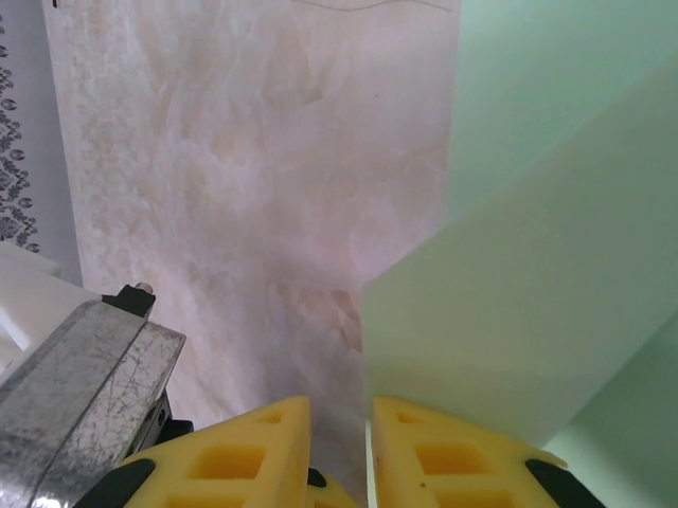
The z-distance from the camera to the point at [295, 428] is 2.9 inches.
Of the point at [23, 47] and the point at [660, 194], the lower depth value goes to the point at [660, 194].
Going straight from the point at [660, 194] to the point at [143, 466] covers 3.9 inches.
